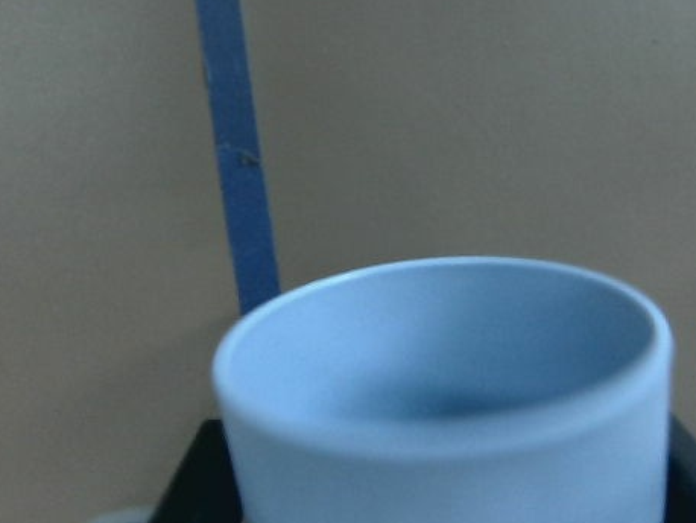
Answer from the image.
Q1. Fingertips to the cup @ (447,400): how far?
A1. 1.5 cm, roughly.

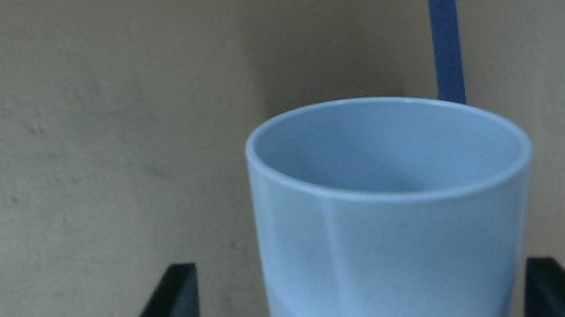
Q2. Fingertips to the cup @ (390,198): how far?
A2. 5.2 cm, roughly.

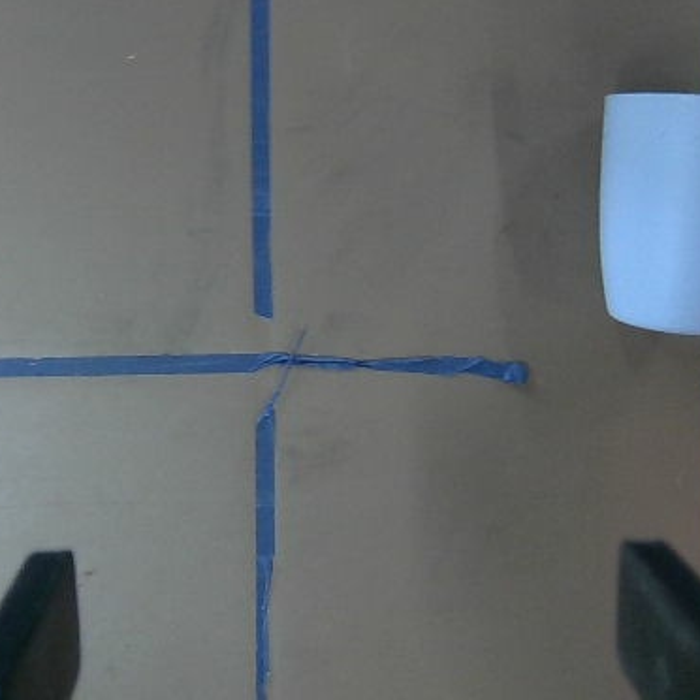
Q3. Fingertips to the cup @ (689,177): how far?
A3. 29.5 cm, roughly.

